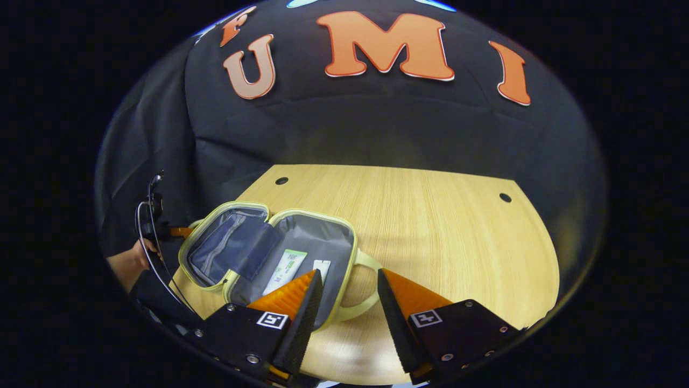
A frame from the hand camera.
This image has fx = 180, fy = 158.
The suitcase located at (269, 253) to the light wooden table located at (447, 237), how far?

42.2 cm

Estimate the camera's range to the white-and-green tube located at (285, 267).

32.2 cm

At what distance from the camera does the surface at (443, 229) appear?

39.2 cm

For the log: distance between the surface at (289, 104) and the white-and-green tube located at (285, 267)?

56.4 cm

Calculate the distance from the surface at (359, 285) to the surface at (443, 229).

26.2 cm

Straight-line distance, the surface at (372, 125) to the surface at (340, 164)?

22.3 cm

